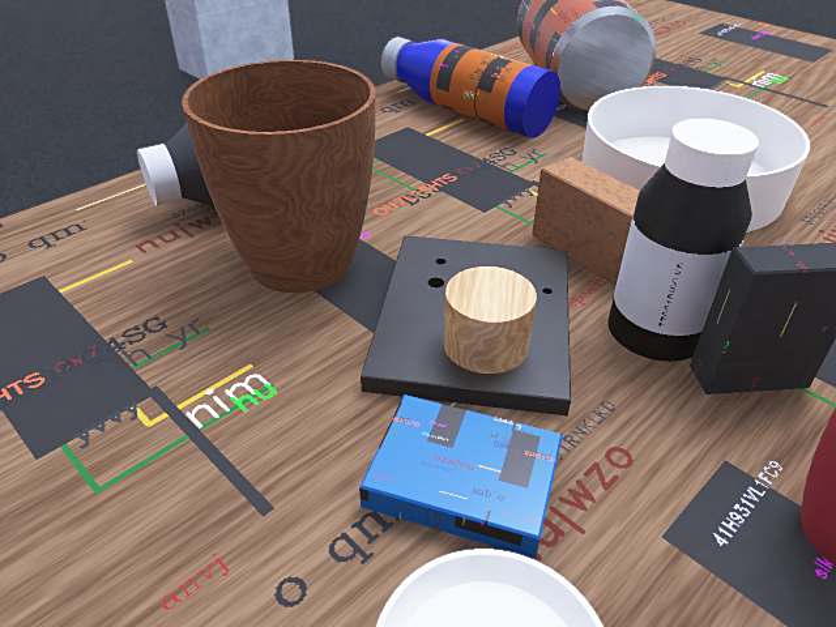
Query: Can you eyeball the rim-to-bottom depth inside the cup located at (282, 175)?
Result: ~8 cm
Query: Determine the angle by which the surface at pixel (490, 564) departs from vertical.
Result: ~23°
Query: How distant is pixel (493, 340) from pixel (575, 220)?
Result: ~11 cm
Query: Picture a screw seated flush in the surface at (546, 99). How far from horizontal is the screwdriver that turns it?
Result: ~0°
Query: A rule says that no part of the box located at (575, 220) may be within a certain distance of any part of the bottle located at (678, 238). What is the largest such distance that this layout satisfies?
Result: ~1 cm
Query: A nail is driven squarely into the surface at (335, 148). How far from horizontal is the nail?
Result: ~2°
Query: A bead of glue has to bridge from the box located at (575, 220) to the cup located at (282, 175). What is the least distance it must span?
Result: ~9 cm
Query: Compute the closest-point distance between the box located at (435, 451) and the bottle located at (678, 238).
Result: ~7 cm
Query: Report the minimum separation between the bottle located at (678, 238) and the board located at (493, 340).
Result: ~2 cm
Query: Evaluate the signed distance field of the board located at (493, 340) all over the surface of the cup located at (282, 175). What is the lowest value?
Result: ~2 cm
